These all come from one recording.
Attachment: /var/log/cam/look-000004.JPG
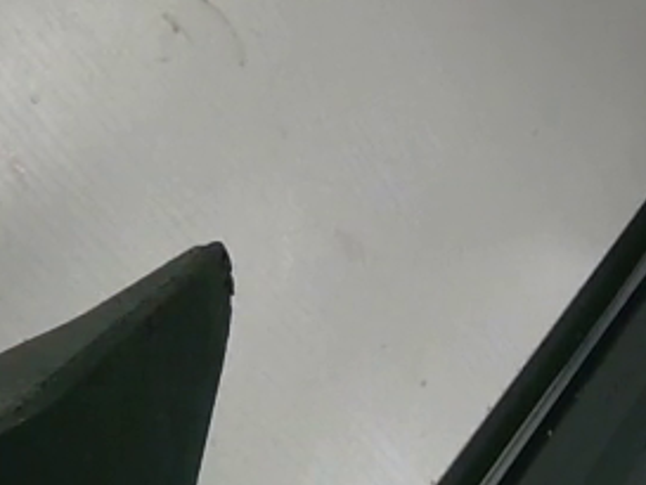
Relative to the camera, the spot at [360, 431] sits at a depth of 16.1 inches.
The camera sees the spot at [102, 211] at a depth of 13.5 inches.
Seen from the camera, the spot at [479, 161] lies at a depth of 17.2 inches.
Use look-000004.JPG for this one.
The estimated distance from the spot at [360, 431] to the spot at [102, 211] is 5.8 inches.
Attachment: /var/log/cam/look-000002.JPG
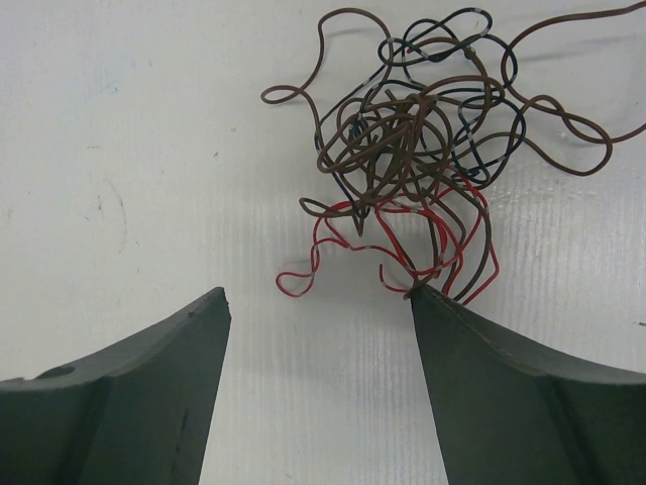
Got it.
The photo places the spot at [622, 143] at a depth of 6.2 inches.
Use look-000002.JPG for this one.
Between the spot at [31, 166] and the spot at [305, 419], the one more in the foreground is the spot at [305, 419].
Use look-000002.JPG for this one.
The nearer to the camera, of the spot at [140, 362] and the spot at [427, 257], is the spot at [140, 362].
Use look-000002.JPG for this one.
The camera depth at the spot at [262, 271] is 8.3 inches.
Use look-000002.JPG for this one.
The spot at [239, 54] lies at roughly 8.1 inches from the camera.
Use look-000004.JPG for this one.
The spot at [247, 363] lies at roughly 14.9 inches from the camera.
